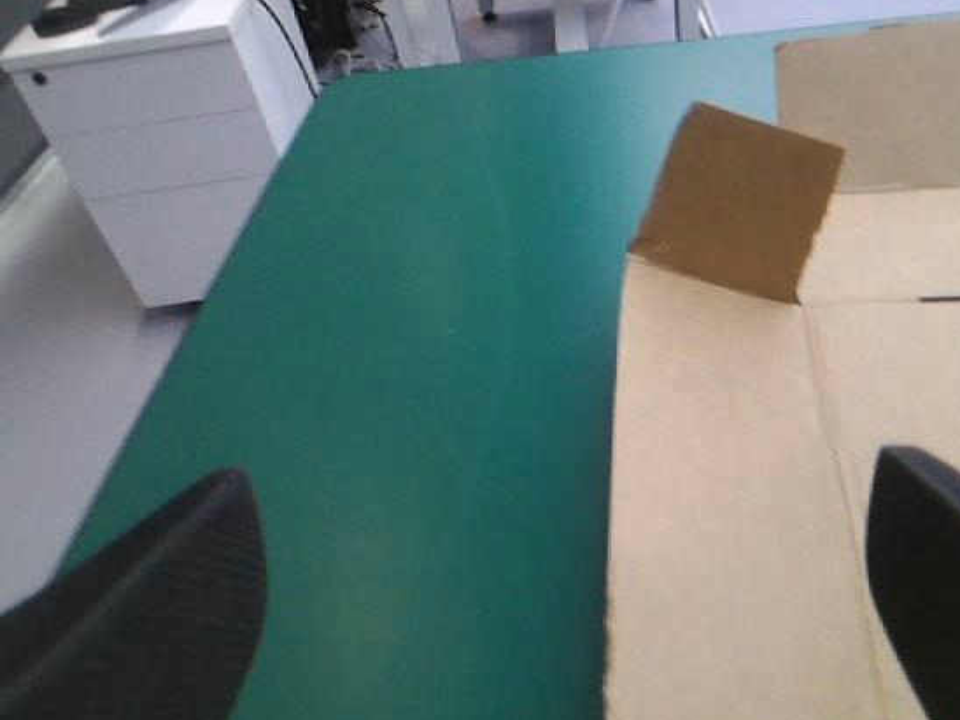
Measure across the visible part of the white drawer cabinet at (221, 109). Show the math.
Actual size ≈ 53.9 cm
Endpoints: (71, 183), (312, 66)
Apparent size = √((312 − 71)² + (183 − 66)²) = 268 px
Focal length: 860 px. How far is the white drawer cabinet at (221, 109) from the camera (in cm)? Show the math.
Depth = focal length × actual size ÷ apparent size = 860 × 53.9 ÷ 268 = 173.0 cm
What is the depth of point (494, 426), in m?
0.435
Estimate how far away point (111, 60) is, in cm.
151.4
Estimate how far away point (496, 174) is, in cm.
61.6
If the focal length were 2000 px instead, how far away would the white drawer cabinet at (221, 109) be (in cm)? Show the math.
Depth = focal length × actual size ÷ apparent size = 2000 × 53.9 ÷ 268 = 402.2 cm
